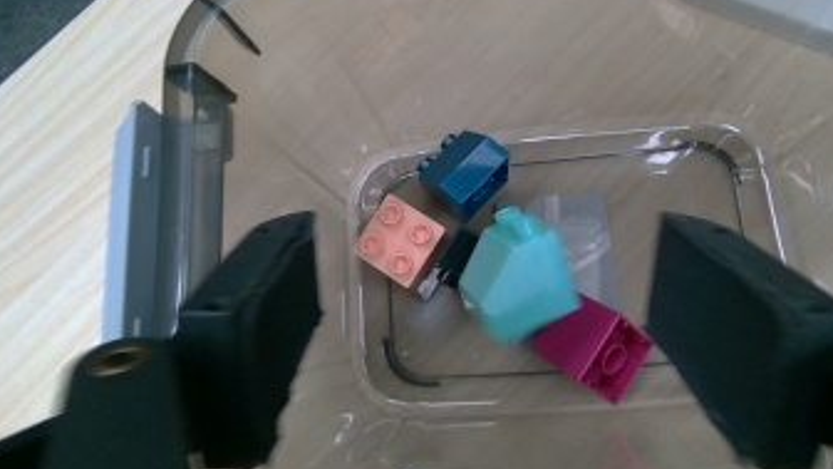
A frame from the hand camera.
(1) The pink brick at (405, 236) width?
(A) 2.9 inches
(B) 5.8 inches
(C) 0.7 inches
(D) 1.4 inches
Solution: D
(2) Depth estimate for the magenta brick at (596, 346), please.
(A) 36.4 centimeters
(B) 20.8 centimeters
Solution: B
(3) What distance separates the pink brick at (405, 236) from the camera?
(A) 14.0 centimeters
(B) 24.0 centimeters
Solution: B
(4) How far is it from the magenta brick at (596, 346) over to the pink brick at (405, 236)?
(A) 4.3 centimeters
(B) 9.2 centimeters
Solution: B
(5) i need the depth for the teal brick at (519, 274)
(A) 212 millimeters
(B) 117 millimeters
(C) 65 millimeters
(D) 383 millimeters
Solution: A
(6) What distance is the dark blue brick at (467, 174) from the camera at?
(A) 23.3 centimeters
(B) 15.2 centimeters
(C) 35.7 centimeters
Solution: A
